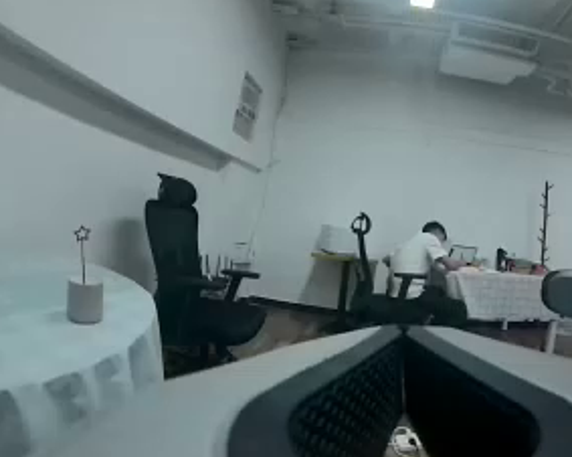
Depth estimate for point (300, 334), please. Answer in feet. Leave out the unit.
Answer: 9.2
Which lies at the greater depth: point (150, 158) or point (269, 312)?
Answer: point (269, 312)
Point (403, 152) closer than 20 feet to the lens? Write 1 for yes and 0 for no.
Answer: 1
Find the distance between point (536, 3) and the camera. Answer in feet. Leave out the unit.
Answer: 5.5
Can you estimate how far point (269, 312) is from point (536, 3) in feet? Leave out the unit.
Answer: 13.7
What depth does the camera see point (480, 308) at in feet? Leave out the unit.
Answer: 6.8
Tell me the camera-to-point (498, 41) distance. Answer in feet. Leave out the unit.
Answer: 6.9
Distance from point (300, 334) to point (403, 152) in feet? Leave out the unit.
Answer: 6.9
